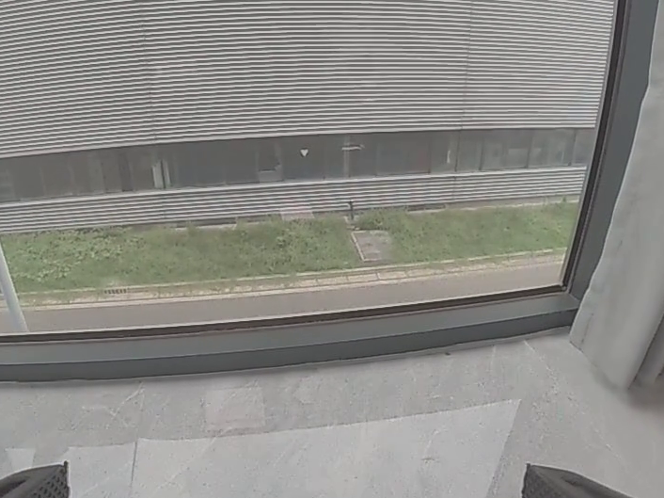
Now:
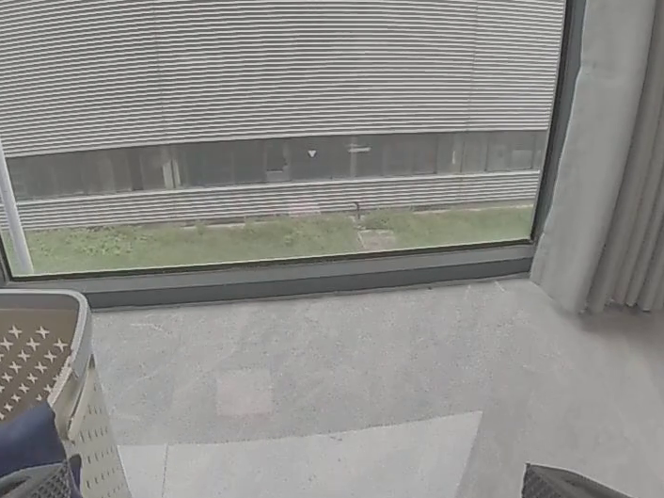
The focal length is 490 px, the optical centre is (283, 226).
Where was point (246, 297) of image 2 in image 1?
[224, 369]
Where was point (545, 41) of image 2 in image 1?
[593, 50]
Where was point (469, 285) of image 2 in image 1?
[495, 347]
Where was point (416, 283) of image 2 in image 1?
[431, 346]
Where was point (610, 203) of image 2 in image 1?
out of view
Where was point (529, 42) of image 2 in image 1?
[574, 51]
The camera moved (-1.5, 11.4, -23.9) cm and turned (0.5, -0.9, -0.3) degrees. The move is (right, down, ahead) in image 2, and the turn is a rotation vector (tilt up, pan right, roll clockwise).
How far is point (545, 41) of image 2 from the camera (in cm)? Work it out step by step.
In image 1: (593, 50)
Lens distortion: too large to triangulate
Estimated depth ≈ 107.6 cm
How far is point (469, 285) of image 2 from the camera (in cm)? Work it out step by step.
In image 1: (495, 347)
Lens distortion: too large to triangulate
Estimated depth ≈ 119.9 cm
